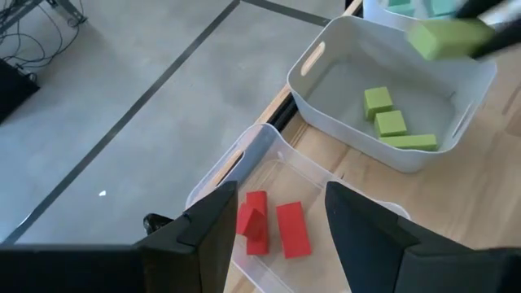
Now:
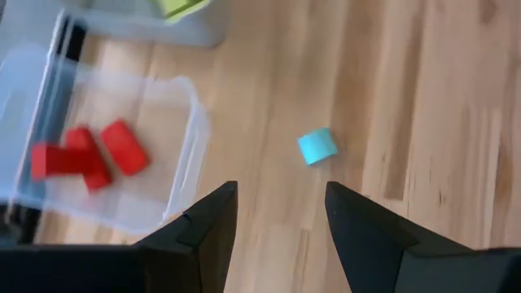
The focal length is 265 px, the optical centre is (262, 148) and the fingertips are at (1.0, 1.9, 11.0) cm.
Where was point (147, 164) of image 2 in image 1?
[308, 254]
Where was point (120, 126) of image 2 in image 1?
[299, 210]
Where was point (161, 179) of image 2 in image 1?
[313, 274]
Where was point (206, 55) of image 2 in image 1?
[397, 177]
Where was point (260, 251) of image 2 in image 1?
out of view
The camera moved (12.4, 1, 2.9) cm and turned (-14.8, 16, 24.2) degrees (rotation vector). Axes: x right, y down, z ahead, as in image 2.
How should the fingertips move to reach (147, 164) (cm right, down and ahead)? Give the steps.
In image 1: (308, 254)
Lens distortion: small
With the camera's turn undone = (308, 254) rotated by (14.8, -16, -24.2) degrees = (257, 170)
Parallax in x = 257 - 147 = 110 px
Pixels from centre = 257 - 262 = -5 px
Depth = (focal length · move right - pixels from centre · move ahead) / parallax = (265 · 12.4 - (-5) · 2.9) / 110 = (3286 - (-14.5)) / 110 = 3300.5 / 110 = 30.0 cm
Right of the camera = (x - centre x) · depth / focal length = (147 - 262) · 30.0 / 265 = -13.0 cm
Down from the camera = (y - centre y) · depth / focal length = (164 - 148) · 30.0 / 265 = 1.8 cm
From the fingertips = (right, down, depth) - fingertips = (-13.0, 1.8, 30.0) - (1.0, 1.9, 11.0) = (-14.0, -0.1, 19.0) cm
Is that point where the fingertips would close? no
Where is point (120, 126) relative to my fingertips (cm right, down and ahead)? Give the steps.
In image 1: (299, 210)
Lens distortion: small
With the camera's turn undone = (299, 210) rotated by (14.8, -16, -24.2) degrees = (234, 137)
Parallax in x = 234 - 120 = 114 px
Pixels from centre = 234 - 262 = -28 px
Depth = (focal length · move right - pixels from centre · move ahead) / parallax = (265 · 12.4 - (-28) · 2.9) / 114 = (3286 - (-81.2)) / 114 = 3367.2 / 114 = 29.5 cm
Right of the camera = (x - centre x) · depth / focal length = (120 - 262) · 29.5 / 265 = -15.8 cm
Down from the camera = (y - centre y) · depth / focal length = (126 - 148) · 29.5 / 265 = -2.4 cm
From the fingertips = (right, down, depth) - fingertips = (-15.8, -2.4, 29.5) - (1.0, 1.9, 11.0) = (-16.8, -4.3, 18.5) cm
Is that point where the fingertips would close? no
